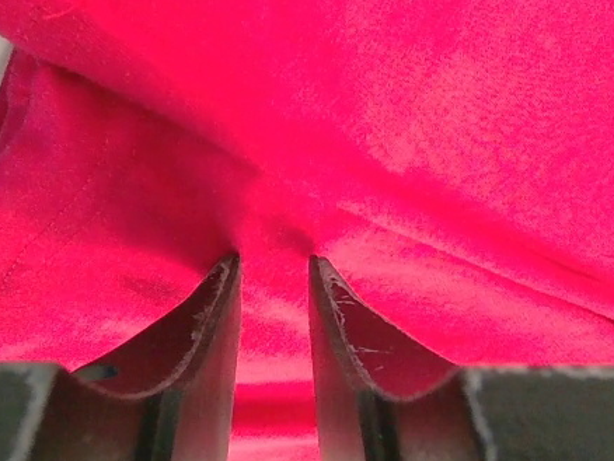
Tell me whether the jaws would still fall short of the red cloth at (435, 77) once pushed 6.5 cm along their axis.
no
side-to-side offset of the red cloth at (435, 77) from fingertips
In centimeters, please. No need to be exact.
4 cm right
